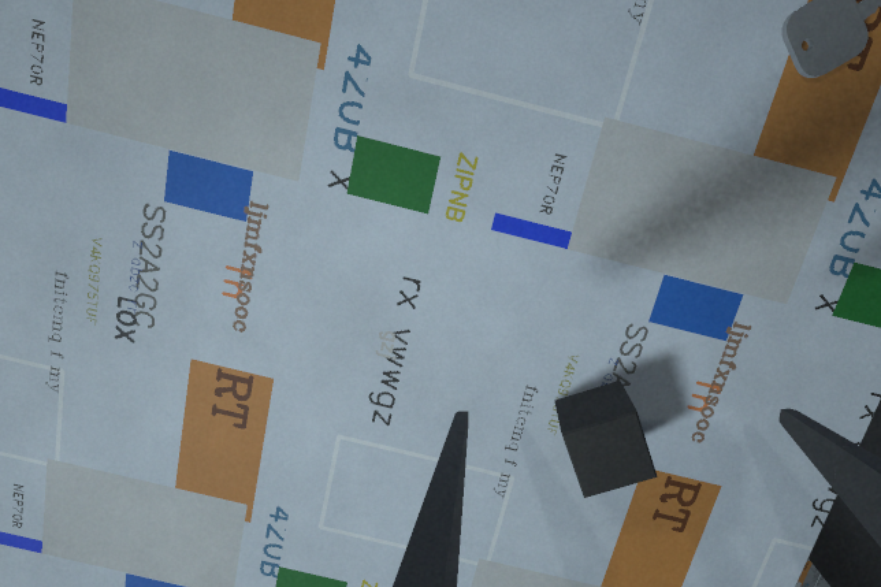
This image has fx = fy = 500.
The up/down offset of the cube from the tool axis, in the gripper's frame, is twenty-eight millimetres down.
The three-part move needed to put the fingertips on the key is seventy-eight millimetres right, one hundred eleven millimetres up and sixty-one millimetres forward.
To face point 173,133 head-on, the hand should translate one hundred fifty-four millimetres left and seventy-seven millimetres up.
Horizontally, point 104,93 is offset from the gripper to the left.
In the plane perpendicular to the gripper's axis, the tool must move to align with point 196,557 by one hundred sixty-nine millimetres left and one hundred five millimetres down.
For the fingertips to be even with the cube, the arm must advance thirty-two millimetres.
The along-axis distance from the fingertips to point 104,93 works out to sixty-nine millimetres.
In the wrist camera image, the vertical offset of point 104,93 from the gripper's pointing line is ninety-one millimetres up.
